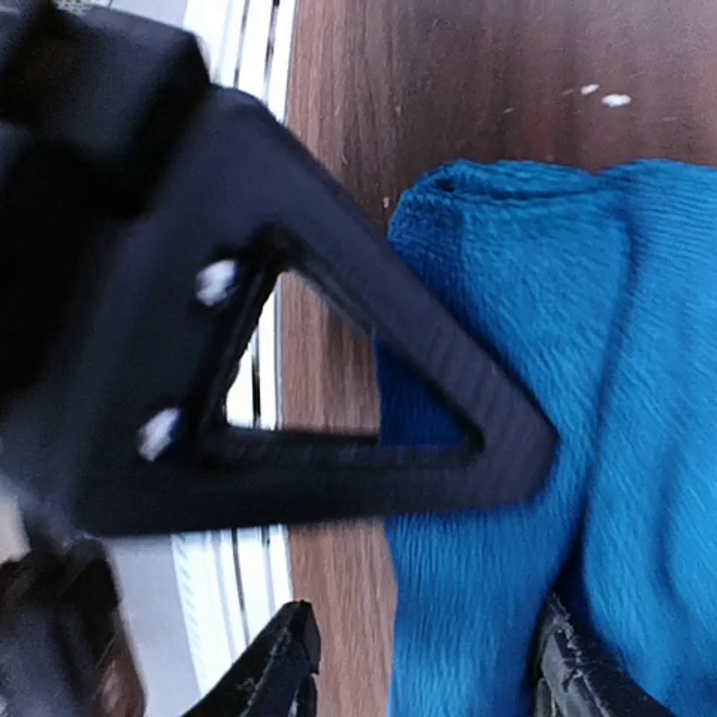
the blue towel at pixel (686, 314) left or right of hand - Right
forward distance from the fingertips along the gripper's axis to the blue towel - 19 millimeters
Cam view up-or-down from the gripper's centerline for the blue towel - Up
